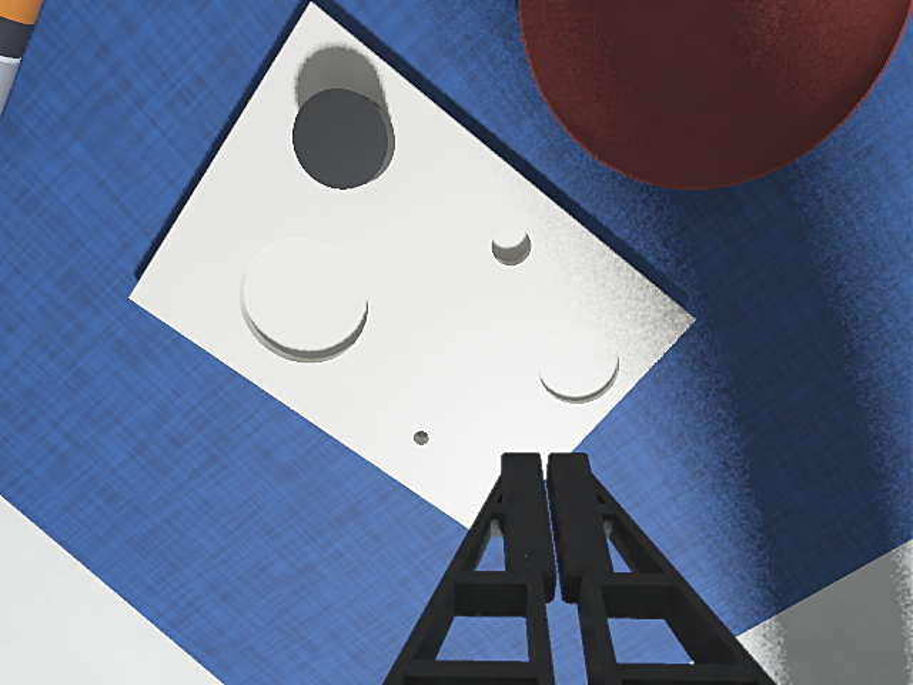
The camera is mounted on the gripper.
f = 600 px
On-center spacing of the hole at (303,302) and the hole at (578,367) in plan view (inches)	5
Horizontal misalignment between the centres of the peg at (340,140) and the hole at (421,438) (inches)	5
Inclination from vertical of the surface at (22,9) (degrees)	1
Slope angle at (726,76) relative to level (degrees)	0
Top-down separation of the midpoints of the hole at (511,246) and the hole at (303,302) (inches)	3
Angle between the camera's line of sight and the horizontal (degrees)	72
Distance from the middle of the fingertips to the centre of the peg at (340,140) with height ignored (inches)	3
